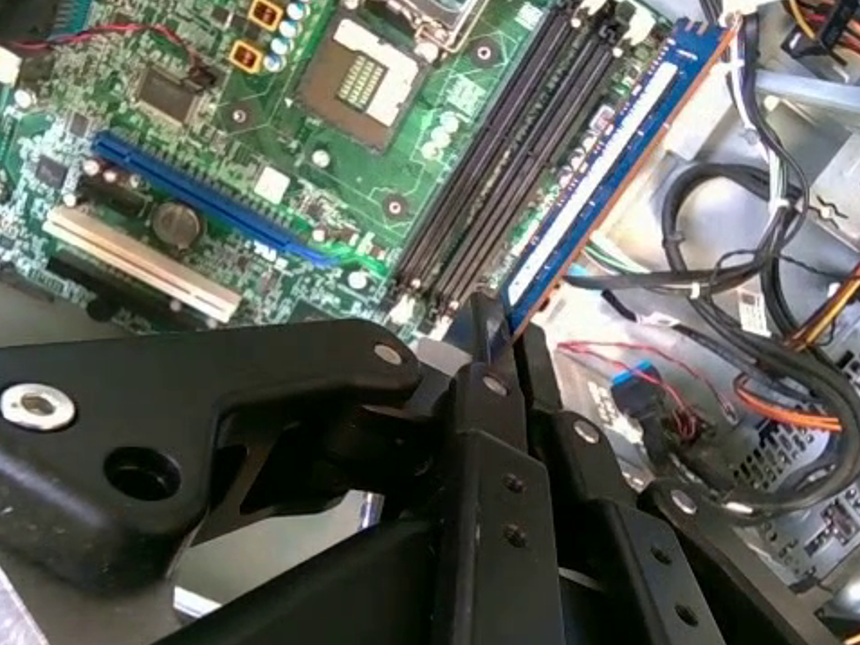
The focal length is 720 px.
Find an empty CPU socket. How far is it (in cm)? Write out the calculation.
Location: (359, 80)
Endpoints: (314, 55), (408, 109)
Span in pixels = √((408 − 314)² + (109 − 55)²) = 108 px
Physical span ≈ 4.3 cm
Distance from the camera = focal length × physical span / span in pixels = 720 × 4.3 / 108 = 28.7 cm
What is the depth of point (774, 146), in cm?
27.2
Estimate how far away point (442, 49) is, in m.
0.289
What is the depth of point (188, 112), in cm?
30.2
